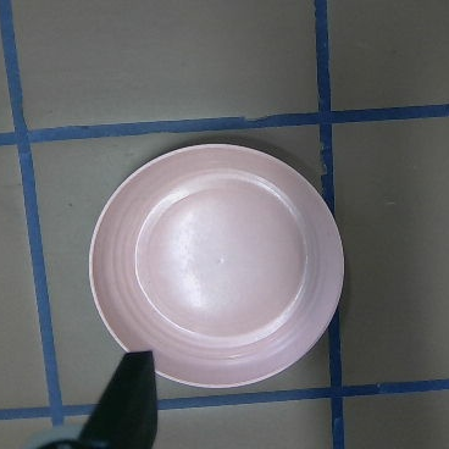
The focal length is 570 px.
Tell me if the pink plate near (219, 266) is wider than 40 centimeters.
no

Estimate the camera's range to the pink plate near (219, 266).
about 47.3 centimeters

